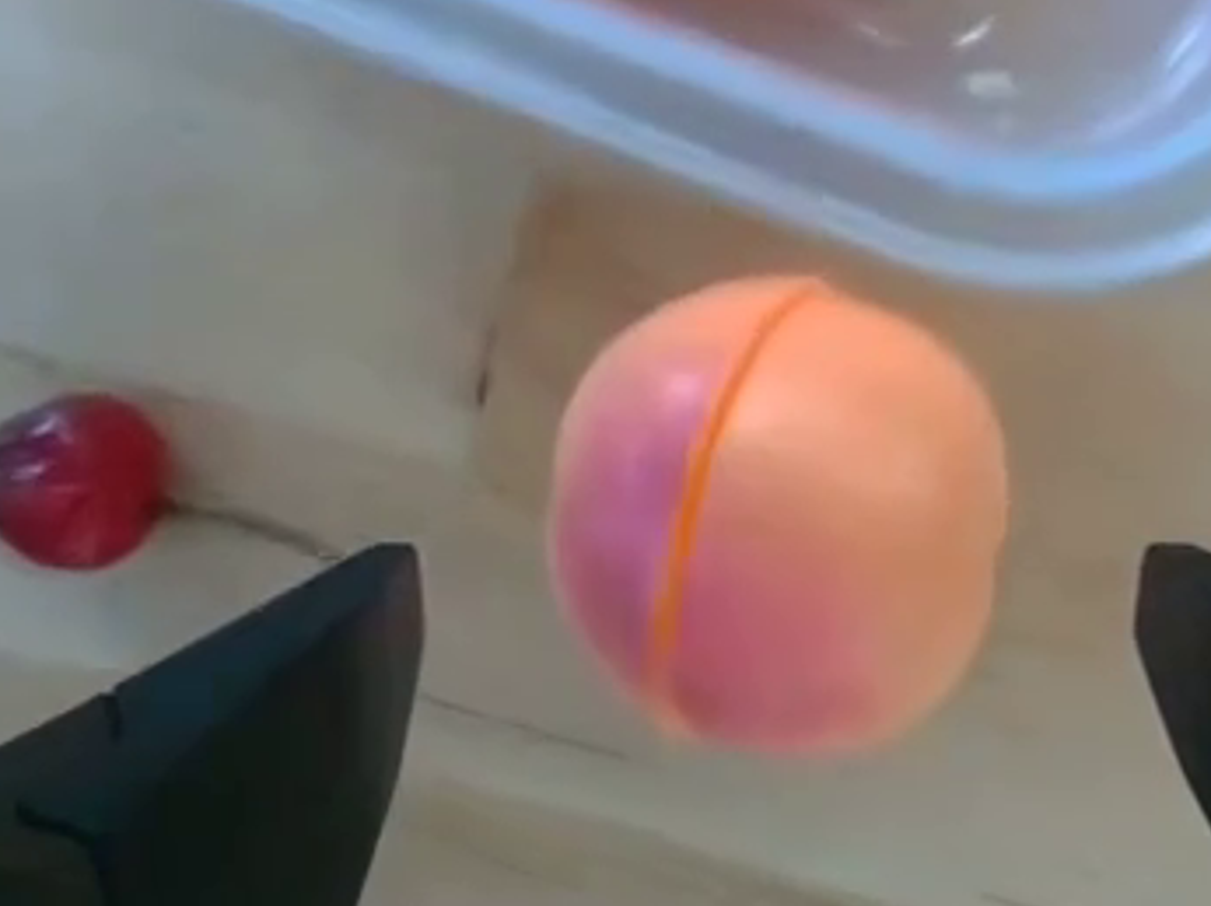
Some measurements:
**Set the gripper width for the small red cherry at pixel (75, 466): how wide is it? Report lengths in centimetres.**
approximately 2.2 cm

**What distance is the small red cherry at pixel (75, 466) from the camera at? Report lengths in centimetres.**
approximately 14.4 cm

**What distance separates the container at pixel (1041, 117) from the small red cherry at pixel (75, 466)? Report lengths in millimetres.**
approximately 129 mm

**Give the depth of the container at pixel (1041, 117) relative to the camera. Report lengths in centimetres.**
approximately 14.0 cm

